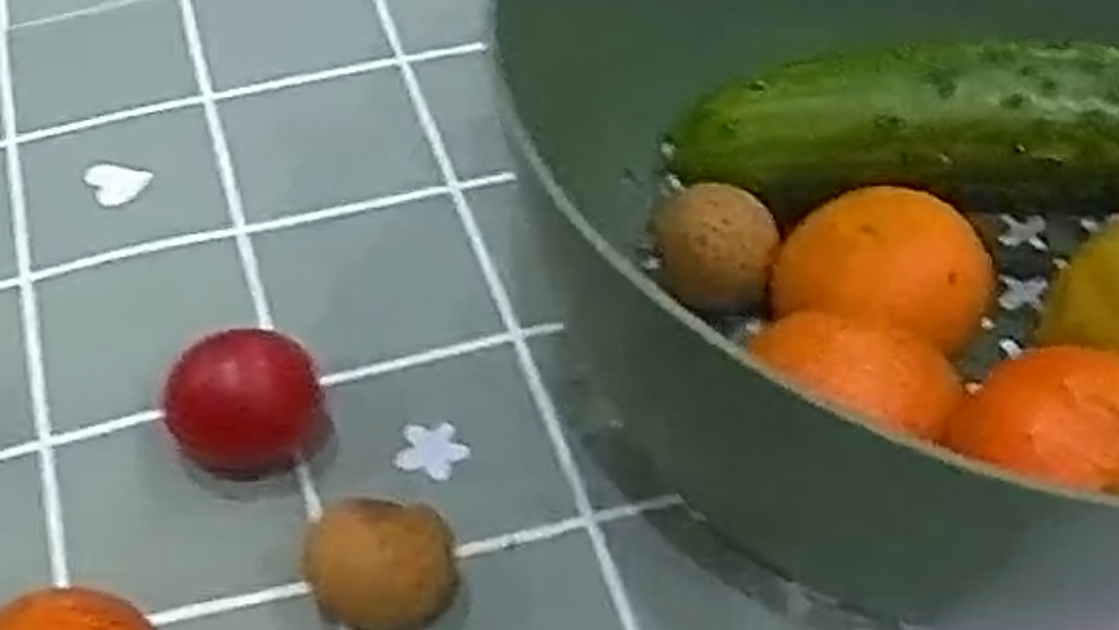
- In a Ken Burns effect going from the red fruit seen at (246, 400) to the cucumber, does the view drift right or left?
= right
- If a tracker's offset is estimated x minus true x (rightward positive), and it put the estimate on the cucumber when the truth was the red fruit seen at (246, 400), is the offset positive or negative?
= positive
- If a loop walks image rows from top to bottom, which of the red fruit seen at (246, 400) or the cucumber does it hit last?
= the red fruit
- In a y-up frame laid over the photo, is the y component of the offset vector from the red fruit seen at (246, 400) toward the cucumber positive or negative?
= positive
